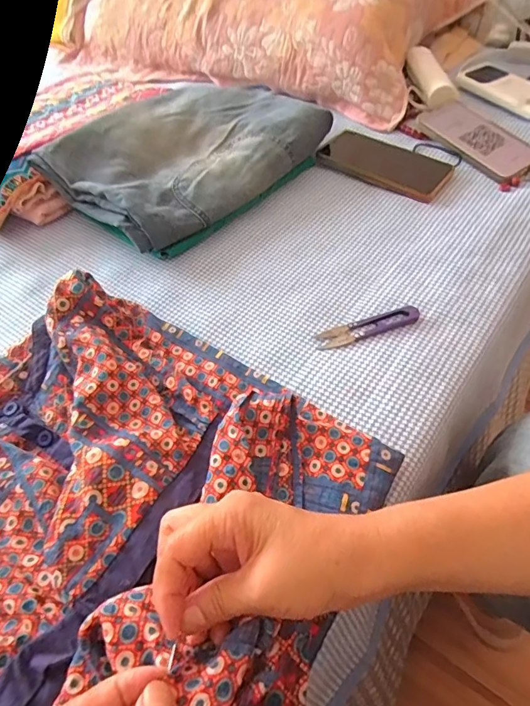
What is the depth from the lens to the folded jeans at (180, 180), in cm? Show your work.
Opposite edges: (77, 211), (302, 101)
Physical size parallel to the image plane ≈ 32.3 cm
Apparent size = sqrt((302 - 77)^2 + (211 - 101)^2) = 250 px
Focal length ≈ 460 px
Depth = focal length * physical size / apparent size = 460 * 32.3 / 250 = 59.4 cm
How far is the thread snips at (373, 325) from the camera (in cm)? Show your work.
Opposite edges: (317, 344), (420, 312)
Physical size parallel to the image plane ≈ 10.3 cm
Apparent size = sqrt((420 - 317)^2 + (344 - 312)^2) = 108 px
Depth = focal length * physical size / apparent size = 460 * 10.3 / 108 = 43.9 cm
